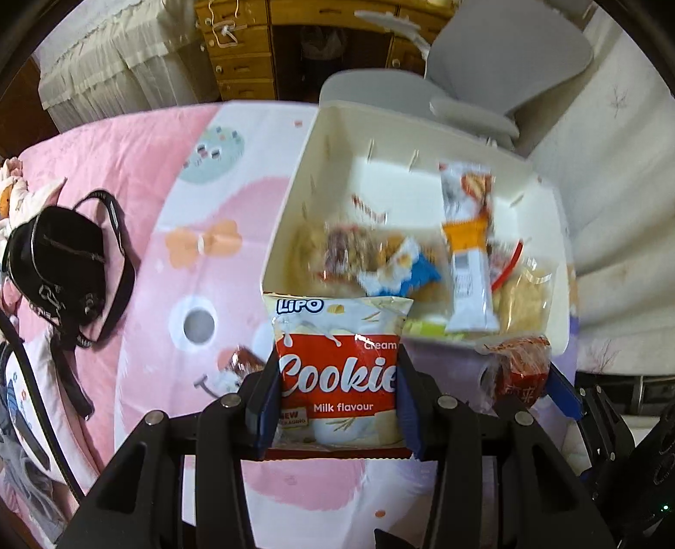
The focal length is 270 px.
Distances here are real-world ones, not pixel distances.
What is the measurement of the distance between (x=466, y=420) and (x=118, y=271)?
1.974 ft

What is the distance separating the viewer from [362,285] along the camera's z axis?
224mm

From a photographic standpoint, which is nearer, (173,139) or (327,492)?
(327,492)

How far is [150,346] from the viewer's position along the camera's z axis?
26.0 cm

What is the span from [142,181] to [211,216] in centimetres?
35.8

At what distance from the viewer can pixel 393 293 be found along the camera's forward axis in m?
0.218

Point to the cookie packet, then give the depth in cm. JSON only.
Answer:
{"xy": [337, 362], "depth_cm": 9.8}

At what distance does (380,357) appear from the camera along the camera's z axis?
0.099 metres

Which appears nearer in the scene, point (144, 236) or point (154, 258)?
point (154, 258)

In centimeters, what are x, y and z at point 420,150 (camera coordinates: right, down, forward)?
(10.8, -16.2, 30.9)

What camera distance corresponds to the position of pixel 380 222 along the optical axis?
31.8 cm

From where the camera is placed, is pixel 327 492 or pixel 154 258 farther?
pixel 154 258

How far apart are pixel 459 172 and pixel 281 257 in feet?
0.736

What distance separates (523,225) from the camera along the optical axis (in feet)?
1.027

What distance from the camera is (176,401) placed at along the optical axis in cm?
24.4

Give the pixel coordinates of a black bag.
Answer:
(57, 268)

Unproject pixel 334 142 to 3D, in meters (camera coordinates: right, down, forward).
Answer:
(-0.004, -0.174, 0.319)

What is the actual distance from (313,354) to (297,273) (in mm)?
157

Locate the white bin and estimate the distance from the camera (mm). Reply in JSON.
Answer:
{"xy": [289, 198], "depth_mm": 228}

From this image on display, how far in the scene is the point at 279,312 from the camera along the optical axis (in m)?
0.107

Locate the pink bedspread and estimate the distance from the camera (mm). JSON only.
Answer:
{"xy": [134, 163], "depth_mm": 481}
